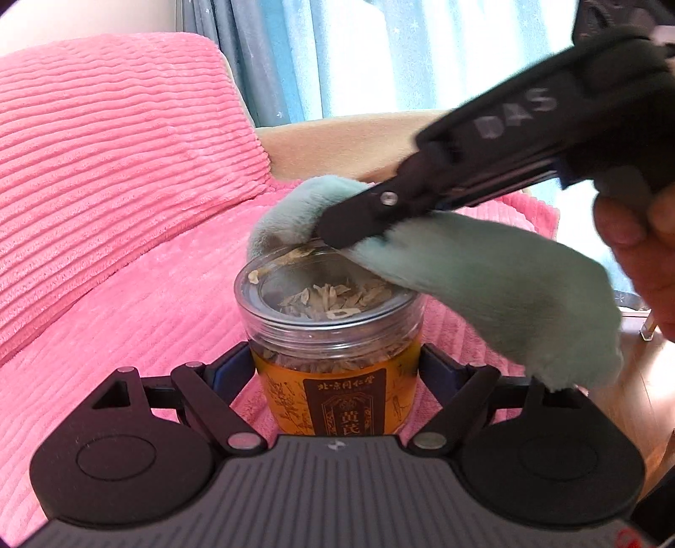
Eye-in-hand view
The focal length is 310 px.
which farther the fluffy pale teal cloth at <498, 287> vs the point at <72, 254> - The point at <72, 254>.
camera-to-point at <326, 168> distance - 69.5cm.
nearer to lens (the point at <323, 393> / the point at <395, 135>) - The point at <323, 393>.
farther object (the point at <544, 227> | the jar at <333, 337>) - The point at <544, 227>.
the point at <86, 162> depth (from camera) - 32.5cm.
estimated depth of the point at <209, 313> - 27.9cm.
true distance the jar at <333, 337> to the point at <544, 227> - 52.0cm.
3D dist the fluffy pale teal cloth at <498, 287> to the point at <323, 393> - 7.1cm.
